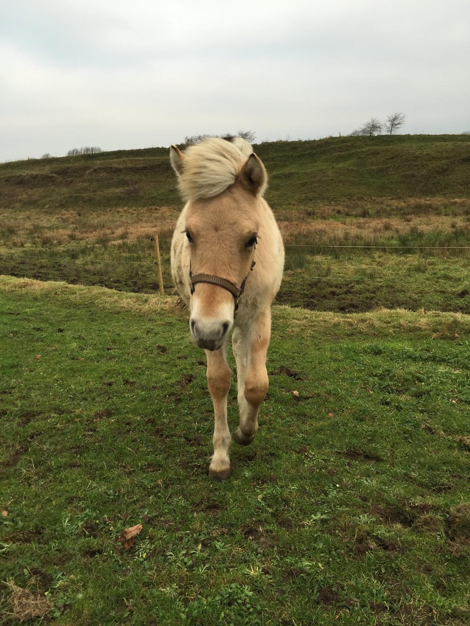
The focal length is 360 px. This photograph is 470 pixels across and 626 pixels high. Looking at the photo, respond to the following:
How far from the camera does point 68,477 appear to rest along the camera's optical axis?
314cm

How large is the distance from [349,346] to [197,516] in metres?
4.19

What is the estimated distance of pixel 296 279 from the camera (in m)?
11.7

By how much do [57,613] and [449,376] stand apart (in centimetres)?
491

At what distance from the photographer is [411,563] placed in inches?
88.7

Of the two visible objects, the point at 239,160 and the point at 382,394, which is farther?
the point at 382,394

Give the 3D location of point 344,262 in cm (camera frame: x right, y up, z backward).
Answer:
(402, 186, -1328)

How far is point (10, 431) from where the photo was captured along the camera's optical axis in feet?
12.6

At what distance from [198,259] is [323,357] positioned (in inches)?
155

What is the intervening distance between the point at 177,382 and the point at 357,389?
8.01 ft

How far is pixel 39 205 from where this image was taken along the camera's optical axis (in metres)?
47.8

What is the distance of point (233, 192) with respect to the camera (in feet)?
8.40

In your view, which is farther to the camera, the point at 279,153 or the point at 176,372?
the point at 279,153

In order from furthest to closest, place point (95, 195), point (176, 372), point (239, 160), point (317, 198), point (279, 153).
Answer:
point (279, 153), point (95, 195), point (317, 198), point (176, 372), point (239, 160)

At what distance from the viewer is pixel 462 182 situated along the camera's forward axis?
38.6 metres

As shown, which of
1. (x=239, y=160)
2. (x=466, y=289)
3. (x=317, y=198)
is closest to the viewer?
(x=239, y=160)

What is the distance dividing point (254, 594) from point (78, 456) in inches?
83.6

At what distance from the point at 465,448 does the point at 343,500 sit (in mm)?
1501

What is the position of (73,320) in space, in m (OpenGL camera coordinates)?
(-3.53, -0.17, -7.90)

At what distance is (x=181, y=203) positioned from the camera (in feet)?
142

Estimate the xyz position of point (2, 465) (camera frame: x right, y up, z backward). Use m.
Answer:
(-2.14, -1.41, -3.32)

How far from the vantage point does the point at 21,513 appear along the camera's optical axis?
271 centimetres
